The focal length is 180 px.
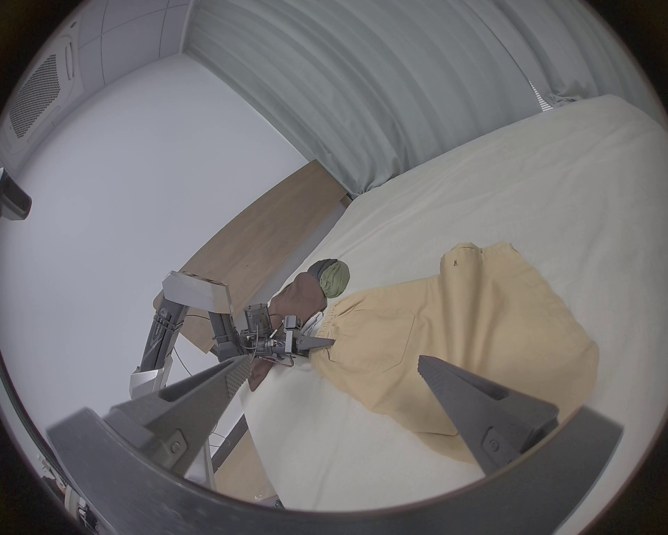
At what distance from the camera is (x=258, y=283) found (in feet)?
3.207

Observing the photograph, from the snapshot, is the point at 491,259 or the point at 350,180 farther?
the point at 350,180

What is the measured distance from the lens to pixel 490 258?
0.235 metres

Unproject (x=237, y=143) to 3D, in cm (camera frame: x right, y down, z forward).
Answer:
(-70.2, -91.1, 106.5)

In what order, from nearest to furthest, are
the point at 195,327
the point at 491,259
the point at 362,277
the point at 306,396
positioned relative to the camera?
the point at 491,259 → the point at 306,396 → the point at 362,277 → the point at 195,327

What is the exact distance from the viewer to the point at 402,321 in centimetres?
28.3

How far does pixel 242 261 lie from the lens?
953mm

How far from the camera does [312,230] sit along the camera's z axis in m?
1.223

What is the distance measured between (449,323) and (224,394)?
0.249 m

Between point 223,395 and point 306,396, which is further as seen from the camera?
point 306,396

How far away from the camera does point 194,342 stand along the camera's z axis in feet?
2.449

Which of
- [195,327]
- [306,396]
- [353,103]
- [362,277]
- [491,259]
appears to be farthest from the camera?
[353,103]

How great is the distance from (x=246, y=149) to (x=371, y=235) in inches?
45.79

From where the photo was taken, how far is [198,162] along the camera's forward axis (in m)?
0.910

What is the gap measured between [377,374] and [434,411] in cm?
9.9

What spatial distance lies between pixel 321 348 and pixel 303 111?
150.2cm

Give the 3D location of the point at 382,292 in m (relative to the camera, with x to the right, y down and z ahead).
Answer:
(0.102, 0.051, 0.365)

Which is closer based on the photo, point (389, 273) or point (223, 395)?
point (223, 395)

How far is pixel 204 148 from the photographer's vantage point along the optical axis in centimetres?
93.3

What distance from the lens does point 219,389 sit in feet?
0.198

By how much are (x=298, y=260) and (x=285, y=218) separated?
0.951 ft

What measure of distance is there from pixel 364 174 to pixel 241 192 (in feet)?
2.892

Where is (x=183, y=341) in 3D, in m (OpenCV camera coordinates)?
(-0.780, 0.380, 0.735)
